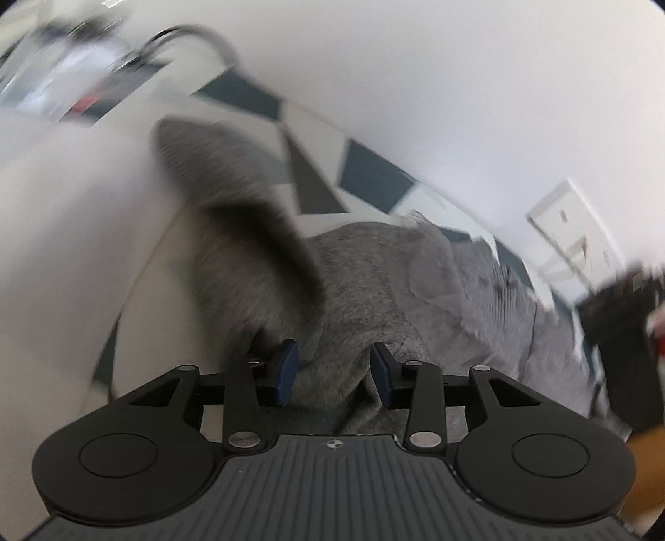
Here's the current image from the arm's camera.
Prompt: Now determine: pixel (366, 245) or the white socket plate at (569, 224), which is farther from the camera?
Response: The more distant is the white socket plate at (569, 224).

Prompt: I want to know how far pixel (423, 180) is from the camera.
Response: 405 mm.

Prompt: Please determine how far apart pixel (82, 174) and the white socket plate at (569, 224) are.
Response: 619 mm

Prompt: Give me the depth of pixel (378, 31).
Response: I'd say 263 mm.

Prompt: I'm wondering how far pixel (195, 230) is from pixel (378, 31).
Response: I'd say 288 mm.

